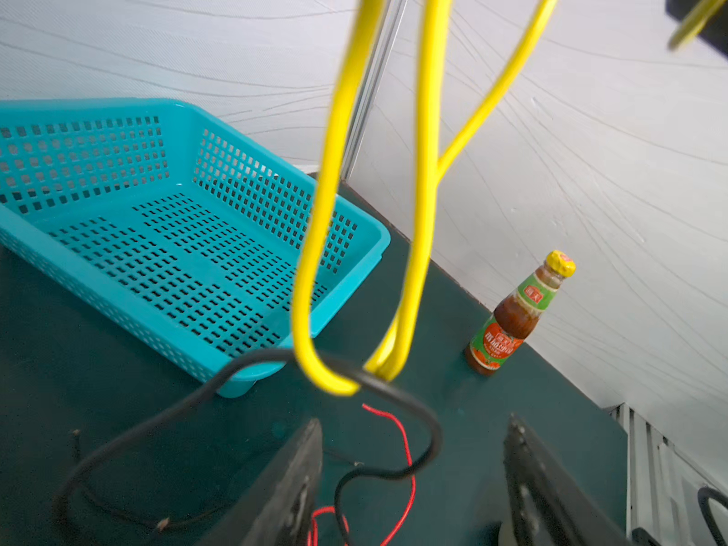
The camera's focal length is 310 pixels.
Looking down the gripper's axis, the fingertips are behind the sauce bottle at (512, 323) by 24.8 cm.
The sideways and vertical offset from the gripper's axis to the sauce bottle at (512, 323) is 13.1 cm to the right and 14.8 cm down.
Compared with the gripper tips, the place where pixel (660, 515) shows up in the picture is lower.
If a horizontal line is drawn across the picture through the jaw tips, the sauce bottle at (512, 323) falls above it.
